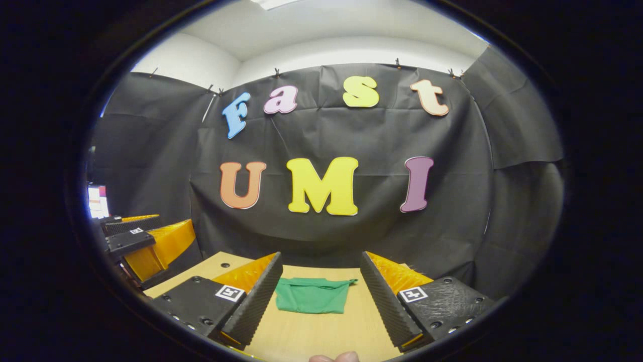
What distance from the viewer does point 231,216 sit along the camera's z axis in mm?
866

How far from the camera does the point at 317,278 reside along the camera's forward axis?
69.2cm

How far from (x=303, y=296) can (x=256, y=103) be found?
3.687 ft

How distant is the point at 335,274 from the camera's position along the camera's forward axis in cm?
73.6

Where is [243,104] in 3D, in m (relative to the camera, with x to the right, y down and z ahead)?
(-0.456, -0.630, 0.778)

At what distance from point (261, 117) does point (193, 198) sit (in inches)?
29.52

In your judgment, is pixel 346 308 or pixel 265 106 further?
pixel 265 106

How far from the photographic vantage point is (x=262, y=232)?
2.767 ft

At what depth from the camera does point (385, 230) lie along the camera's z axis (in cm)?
72.7

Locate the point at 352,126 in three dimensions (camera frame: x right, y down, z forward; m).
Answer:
(0.155, -0.363, 0.687)

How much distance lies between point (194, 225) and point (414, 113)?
152.9 centimetres

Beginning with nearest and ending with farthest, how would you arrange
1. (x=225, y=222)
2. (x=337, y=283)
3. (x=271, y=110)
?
(x=337, y=283), (x=271, y=110), (x=225, y=222)

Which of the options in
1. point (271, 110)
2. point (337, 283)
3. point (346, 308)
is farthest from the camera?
point (271, 110)

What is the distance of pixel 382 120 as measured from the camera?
0.653 meters

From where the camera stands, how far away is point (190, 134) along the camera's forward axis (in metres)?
0.773

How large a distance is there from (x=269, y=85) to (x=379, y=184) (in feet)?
2.890

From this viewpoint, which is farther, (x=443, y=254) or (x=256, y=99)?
(x=256, y=99)

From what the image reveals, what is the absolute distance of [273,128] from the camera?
30.13 inches

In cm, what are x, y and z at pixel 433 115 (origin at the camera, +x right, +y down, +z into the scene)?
(55.4, -44.3, 56.4)

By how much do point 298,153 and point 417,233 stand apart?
2.398 feet

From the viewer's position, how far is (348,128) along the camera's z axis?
2.266 feet

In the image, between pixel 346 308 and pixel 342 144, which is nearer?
pixel 346 308

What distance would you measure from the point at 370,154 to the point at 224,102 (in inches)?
39.50
